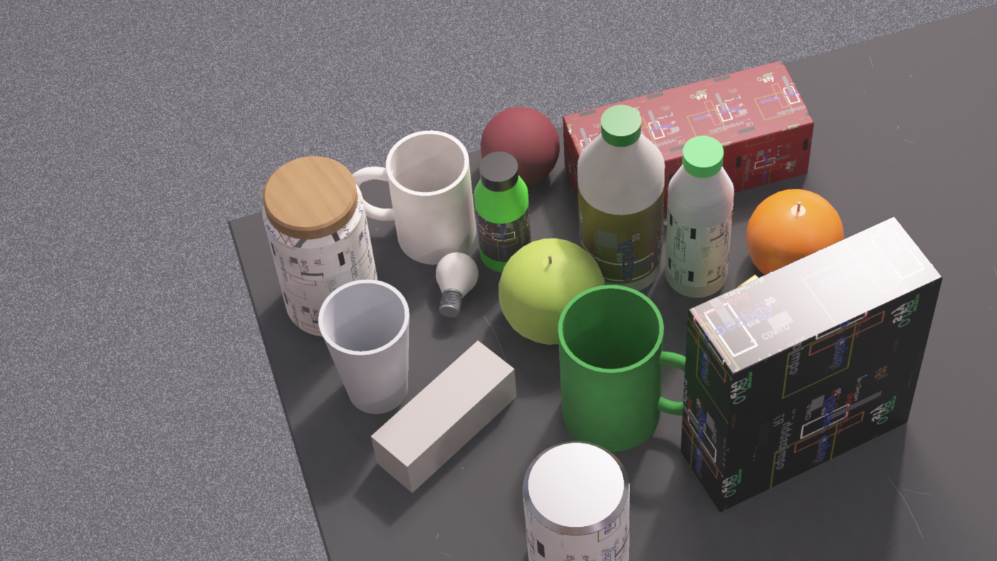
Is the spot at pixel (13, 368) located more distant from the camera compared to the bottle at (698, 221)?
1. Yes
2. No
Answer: 1.
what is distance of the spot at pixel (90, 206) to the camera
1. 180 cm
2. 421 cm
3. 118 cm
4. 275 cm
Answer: 4.
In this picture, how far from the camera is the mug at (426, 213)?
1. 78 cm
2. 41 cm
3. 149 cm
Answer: 3.
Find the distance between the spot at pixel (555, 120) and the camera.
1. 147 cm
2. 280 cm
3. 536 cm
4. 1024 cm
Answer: 2.
